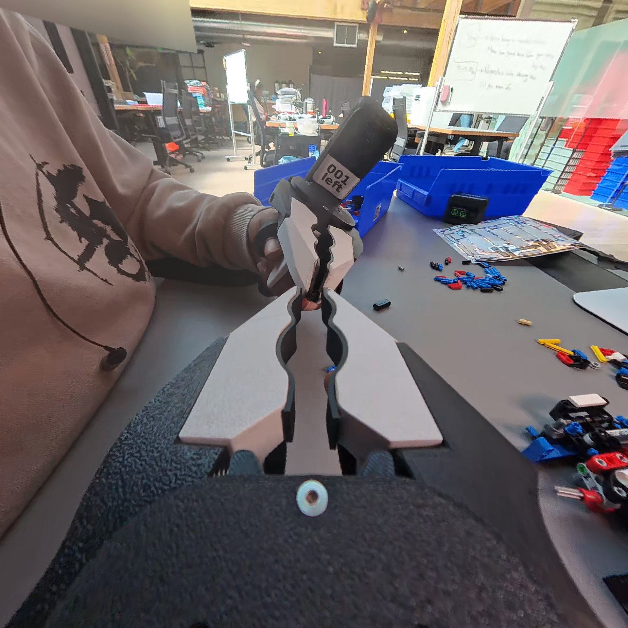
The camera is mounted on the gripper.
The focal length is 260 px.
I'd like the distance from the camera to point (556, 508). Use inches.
6.5 in
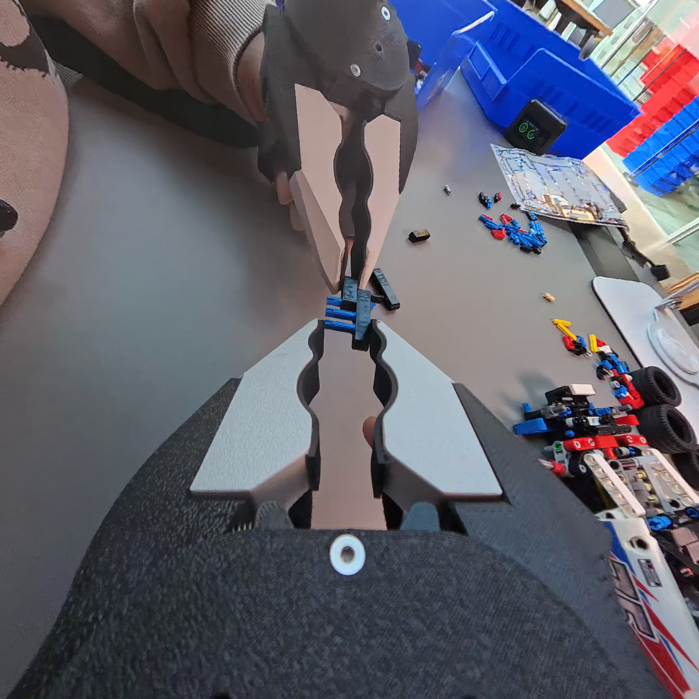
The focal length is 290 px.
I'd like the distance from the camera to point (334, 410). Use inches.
7.1 in
